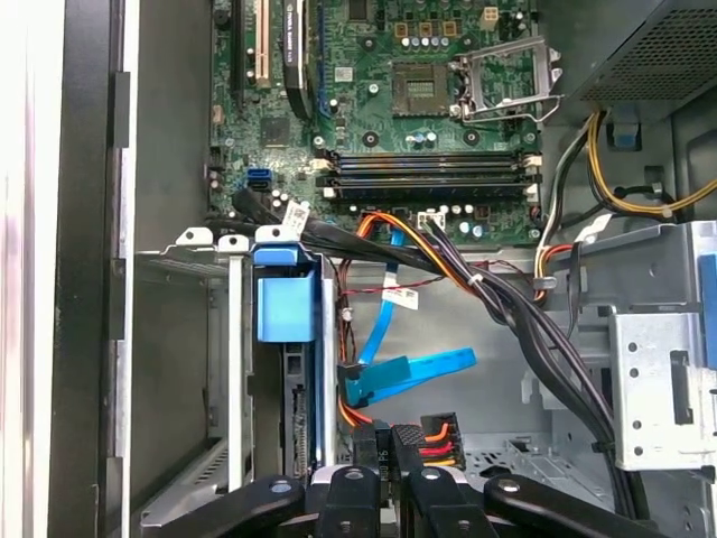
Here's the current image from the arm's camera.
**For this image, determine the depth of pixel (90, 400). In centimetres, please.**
Around 16.4 centimetres.

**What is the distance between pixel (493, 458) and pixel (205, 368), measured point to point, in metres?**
Around 0.215 metres.

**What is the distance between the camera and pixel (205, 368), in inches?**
Around 12.8 inches.

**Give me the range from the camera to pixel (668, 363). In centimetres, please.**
Around 17.4 centimetres.

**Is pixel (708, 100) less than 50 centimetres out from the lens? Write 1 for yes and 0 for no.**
1

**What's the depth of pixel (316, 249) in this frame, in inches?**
Around 10.4 inches.

